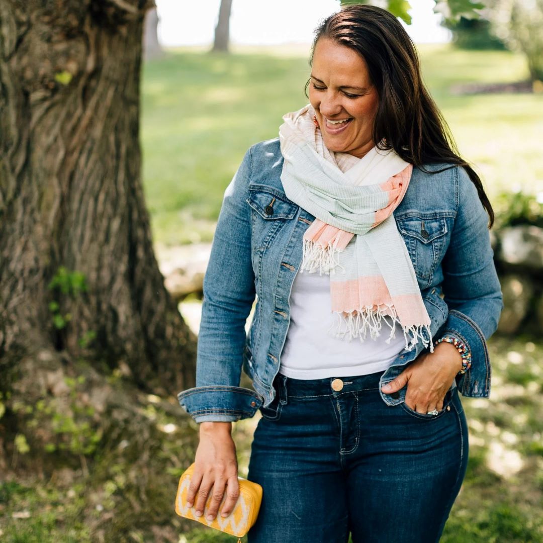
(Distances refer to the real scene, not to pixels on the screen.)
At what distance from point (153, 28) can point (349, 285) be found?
901 inches

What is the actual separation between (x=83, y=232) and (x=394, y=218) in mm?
1809

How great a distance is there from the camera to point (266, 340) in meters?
2.03

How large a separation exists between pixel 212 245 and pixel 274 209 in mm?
242

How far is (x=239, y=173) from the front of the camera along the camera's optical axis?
6.69 ft

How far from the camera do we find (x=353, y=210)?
191 centimetres

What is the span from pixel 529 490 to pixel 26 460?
250 cm

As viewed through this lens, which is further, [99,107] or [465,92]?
[465,92]

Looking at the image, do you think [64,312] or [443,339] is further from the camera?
[64,312]

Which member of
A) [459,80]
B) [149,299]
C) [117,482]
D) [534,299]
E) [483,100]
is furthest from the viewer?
[459,80]

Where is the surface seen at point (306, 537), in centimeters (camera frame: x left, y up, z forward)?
(-10, -77, 192)

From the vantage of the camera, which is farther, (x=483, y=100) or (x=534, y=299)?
(x=483, y=100)

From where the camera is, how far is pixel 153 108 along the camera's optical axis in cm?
1605

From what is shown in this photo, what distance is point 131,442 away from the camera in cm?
308

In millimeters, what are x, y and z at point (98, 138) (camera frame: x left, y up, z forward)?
(832, 643, 3189)

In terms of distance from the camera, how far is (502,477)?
138 inches

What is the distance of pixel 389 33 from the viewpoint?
185 cm

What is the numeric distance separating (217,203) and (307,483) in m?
6.14

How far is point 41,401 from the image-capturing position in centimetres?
301

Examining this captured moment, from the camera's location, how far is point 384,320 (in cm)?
198

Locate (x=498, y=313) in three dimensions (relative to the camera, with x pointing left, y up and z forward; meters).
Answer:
(-0.73, -0.14, 2.12)

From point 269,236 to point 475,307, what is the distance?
0.70m

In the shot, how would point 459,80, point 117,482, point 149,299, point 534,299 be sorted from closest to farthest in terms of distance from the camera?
point 117,482
point 149,299
point 534,299
point 459,80
